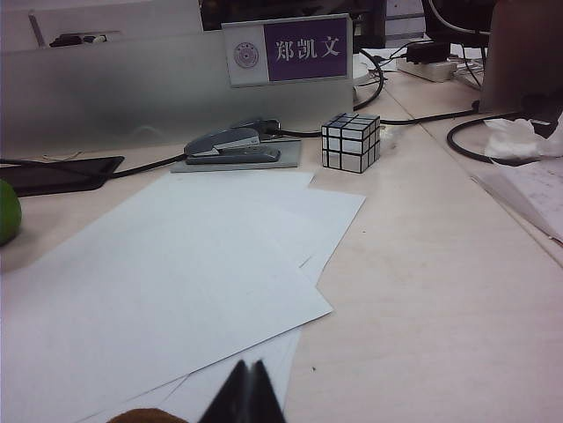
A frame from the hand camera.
### Exercise: find the lateral displacement from the fingertips to the silver cube. In cm, please. Digits only. Count left as positive.
-8.0

### The silver cube: how far in front of the fingers, along the direction the hand points? In cm, please. Digits only.
40.9

